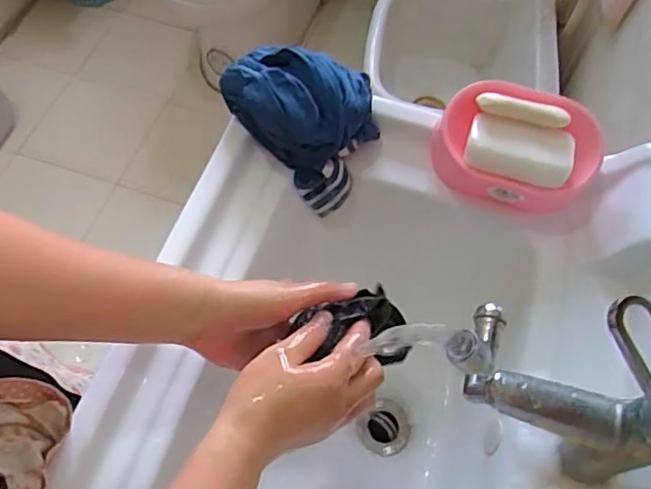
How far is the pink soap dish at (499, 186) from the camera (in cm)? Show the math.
Edge pixels: (438, 121), (598, 169)
Physical size ≈ 17.1 cm
Apparent size = sqrt((598 - 438)^2 + (169 - 121)^2) = 167 px
Focal length ≈ 560 px
Depth = focal length * physical size / apparent size = 560 * 17.1 / 167 = 57.3 cm
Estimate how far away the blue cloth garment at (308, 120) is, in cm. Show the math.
Edge pixels: (229, 63), (343, 202)
Physical size ≈ 19.0 cm
Apparent size = sqrt((343 - 229)^2 + (202 - 63)^2) = 180 px
Depth = focal length * physical size / apparent size = 560 * 19.0 / 180 = 59.1 cm
